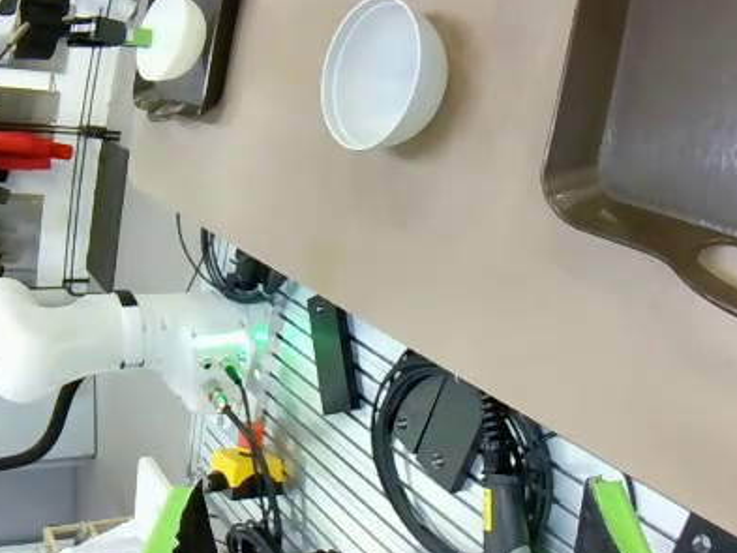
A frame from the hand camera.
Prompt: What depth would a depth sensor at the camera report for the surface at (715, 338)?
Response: 12.5 inches

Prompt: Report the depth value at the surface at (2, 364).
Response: 29.2 inches

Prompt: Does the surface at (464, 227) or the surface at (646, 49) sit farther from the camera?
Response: the surface at (464, 227)

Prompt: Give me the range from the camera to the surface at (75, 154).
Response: 146.1 inches

